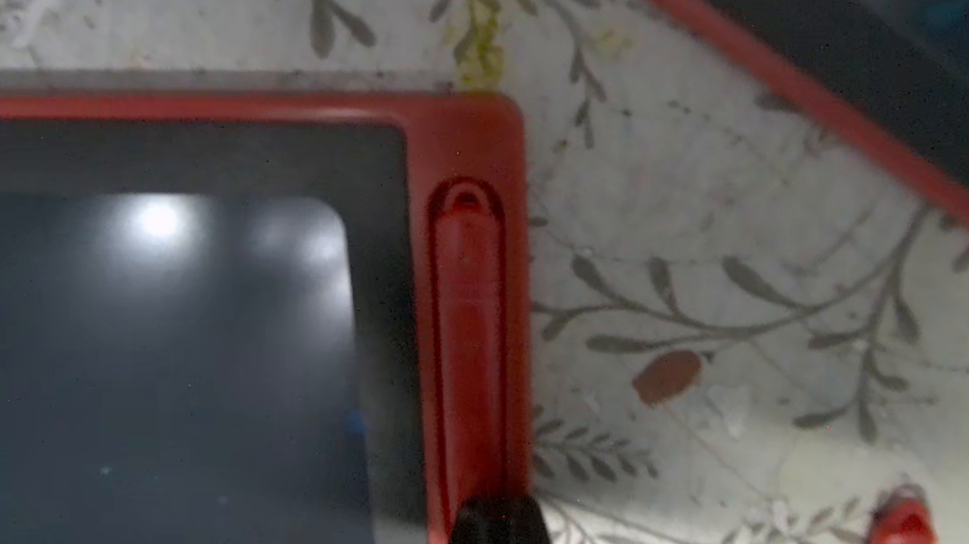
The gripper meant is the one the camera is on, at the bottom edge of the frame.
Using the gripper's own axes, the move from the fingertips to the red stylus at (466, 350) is 6 mm to the left, 31 mm up and 4 mm forward.
